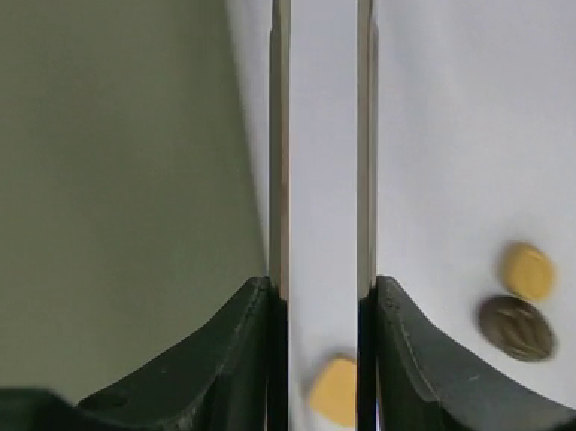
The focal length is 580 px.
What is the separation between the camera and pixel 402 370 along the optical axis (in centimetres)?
8.7

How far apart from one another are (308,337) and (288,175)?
0.073 metres

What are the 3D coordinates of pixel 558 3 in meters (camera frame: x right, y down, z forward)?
(0.116, -0.091, 0.242)

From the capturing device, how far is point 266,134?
9.91 inches

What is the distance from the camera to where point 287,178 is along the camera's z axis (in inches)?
10.01

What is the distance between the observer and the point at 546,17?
0.796 ft

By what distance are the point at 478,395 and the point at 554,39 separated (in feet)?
0.706

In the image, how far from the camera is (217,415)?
6.8 centimetres

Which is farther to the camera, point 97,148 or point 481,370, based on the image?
point 97,148

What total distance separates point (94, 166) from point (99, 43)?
5.3cm

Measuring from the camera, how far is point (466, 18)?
245 mm

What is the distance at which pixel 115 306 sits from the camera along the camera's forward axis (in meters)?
0.266

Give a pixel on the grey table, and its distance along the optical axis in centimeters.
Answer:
(27,112), 26.0 centimeters

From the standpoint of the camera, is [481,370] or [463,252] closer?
[481,370]

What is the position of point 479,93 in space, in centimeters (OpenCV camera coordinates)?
(8.3, -5.3, 24.7)

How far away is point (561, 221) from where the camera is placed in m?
0.251

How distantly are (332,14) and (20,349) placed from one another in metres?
0.205

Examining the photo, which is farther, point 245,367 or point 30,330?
point 30,330
